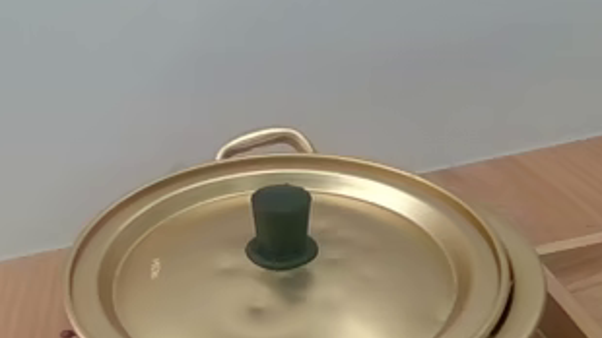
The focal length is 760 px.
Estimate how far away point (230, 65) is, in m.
0.46
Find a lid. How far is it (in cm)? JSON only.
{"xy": [311, 278], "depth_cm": 27.8}
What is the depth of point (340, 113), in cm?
48.2
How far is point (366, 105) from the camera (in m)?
0.48
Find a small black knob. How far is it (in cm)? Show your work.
Position in the image: (280, 247)
Edges: (282, 185), (282, 269)
Apparent size = 269 − 185 = 84 px
True size ≈ 3.1 cm
Depth = focal length × true size / apparent size = 760 × 3.1 / 84 = 28.0 cm
